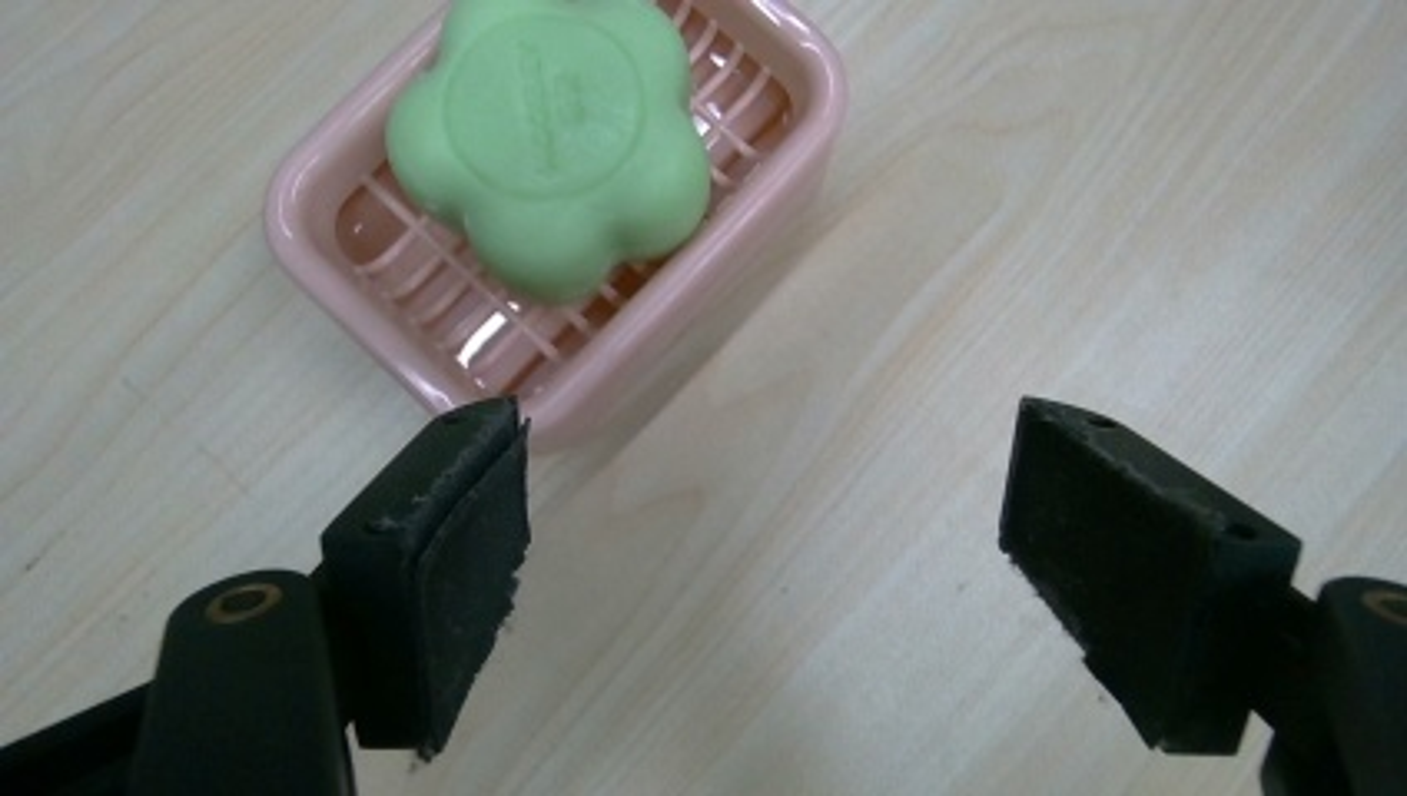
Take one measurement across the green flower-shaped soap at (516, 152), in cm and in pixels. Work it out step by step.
Actual size ≈ 6.2 cm
Edges: (389, 152), (708, 152)
Apparent size = 708 - 389 = 319 px
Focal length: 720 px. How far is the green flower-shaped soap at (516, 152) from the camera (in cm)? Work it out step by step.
Distance from the camera = focal length * actual size / apparent size = 720 * 6.2 / 319 = 14.0 cm
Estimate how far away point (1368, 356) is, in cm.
19.3
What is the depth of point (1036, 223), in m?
0.19
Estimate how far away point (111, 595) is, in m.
0.17
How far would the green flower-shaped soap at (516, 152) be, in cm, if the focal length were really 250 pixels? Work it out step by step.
Distance from the camera = focal length * actual size / apparent size = 250 * 6.2 / 319 = 4.9 cm
